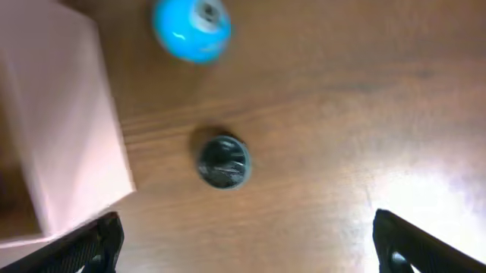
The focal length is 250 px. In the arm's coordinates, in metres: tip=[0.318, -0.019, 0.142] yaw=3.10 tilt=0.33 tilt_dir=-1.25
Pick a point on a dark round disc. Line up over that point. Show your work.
Dark round disc: at (224, 161)
Spot straight below the gripper: (260, 151)
Offset right in the picture ~ -0.033 m
Offset up in the picture ~ -0.005 m
Picture right, in the arm's axes = (cos(yaw), sin(yaw)) = (cos(3.10), sin(3.10)) = (-0.999, 0.042)
Picture up, in the arm's axes = (-sin(yaw), cos(yaw)) = (-0.042, -0.999)
Move = offset right * picture right + offset up * picture up = -0.033 * (-0.999, 0.042) + (-0.005) * (-0.042, -0.999) = (0.033, 0.004) m
Goal = tip + move = (0.318, -0.019) + (0.033, 0.004) = (0.351, -0.015) m
Length of the move = sqrt(0.033**2 + 0.004**2) = 0.033 m
Lined up before moving (within 0.02 m)? 0.033 >= 0.02, so no
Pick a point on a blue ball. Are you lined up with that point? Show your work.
Blue ball: at (192, 28)
Spot straight below the gripper: (260, 151)
Offset right in the picture ~ -0.050 m
Offset up in the picture ~ 0.104 m
Picture right, in the arm's axes = (cos(yaw), sin(yaw)) = (cos(3.10), sin(3.10)) = (-0.999, 0.042)
Picture up, in the arm's axes = (-sin(yaw), cos(yaw)) = (-0.042, -0.999)
Move = offset right * picture right + offset up * picture up = -0.050 * (-0.999, 0.042) + 0.104 * (-0.042, -0.999) = (0.046, -0.106) m
Goal = tip + move = (0.318, -0.019) + (0.046, -0.106) = (0.364, -0.125) m
Length of the move = sqrt(0.046**2 + (-0.106)**2) = 0.116 m
Lined up (within 0.02 m)? 0.116 >= 0.02, so no
